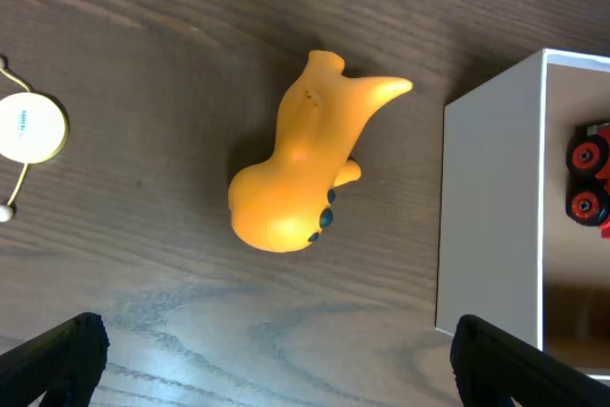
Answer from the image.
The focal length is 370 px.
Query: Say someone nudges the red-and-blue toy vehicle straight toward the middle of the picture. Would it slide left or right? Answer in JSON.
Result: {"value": "left"}
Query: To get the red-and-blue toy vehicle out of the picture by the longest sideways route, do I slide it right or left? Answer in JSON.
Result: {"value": "left"}
